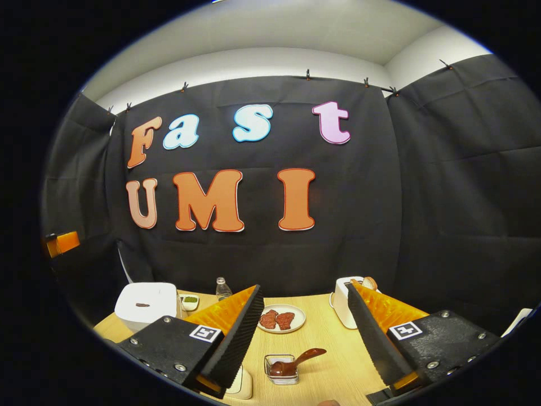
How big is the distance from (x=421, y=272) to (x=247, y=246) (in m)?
0.853

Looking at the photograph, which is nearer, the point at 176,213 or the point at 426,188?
the point at 426,188

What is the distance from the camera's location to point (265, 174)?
0.817 m

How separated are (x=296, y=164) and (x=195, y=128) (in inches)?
23.10

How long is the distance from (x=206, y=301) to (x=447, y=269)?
1.114 meters

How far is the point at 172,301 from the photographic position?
429 mm

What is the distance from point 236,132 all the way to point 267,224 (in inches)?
20.76

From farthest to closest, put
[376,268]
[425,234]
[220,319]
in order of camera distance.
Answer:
[376,268] > [425,234] > [220,319]

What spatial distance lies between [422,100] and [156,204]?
1524 millimetres

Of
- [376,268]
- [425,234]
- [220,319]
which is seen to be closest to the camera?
[220,319]

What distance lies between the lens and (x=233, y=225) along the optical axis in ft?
2.715

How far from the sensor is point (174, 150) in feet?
2.751

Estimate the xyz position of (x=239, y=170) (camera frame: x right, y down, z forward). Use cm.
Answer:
(-14.6, -16.9, 82.3)

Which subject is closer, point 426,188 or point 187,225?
point 426,188

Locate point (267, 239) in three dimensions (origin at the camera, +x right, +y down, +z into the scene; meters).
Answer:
(-0.015, 0.193, 0.826)

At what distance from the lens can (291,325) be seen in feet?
1.721

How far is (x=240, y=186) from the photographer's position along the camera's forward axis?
823 millimetres

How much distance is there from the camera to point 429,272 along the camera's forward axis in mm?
510

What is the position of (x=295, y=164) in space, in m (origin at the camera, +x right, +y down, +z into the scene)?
(0.109, -0.198, 0.807)

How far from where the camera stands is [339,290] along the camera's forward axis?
1.845 feet

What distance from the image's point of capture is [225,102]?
2.706ft

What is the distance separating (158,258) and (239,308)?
3.409 feet

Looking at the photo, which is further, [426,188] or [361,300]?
[426,188]
